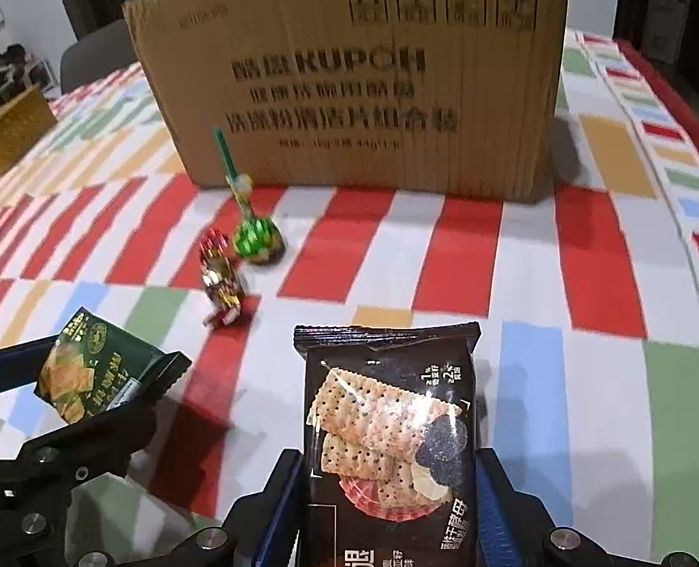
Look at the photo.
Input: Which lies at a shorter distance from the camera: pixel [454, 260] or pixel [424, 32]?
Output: pixel [424, 32]
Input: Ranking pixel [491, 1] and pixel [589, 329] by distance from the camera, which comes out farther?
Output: pixel [589, 329]
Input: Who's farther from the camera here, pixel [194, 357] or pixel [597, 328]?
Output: pixel [194, 357]
